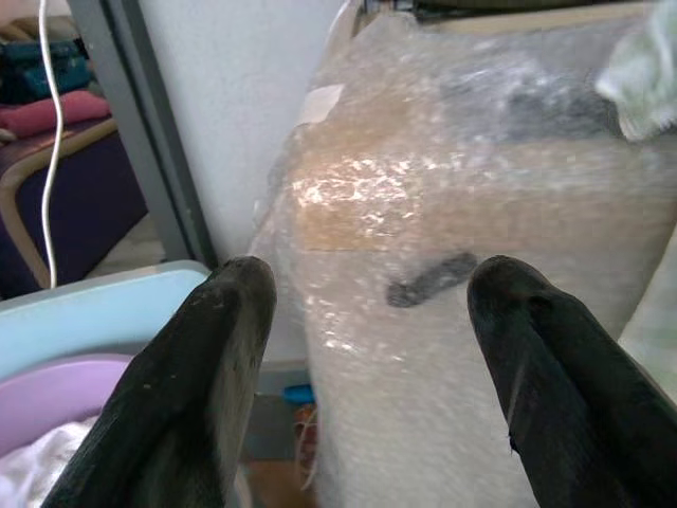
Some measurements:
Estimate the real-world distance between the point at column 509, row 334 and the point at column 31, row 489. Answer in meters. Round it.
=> 0.49
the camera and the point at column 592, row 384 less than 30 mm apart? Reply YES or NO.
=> NO
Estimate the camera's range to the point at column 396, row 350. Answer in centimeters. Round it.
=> 26
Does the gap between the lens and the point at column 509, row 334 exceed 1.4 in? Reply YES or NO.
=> YES
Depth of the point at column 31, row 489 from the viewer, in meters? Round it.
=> 0.40
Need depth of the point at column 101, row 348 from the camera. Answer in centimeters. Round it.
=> 47
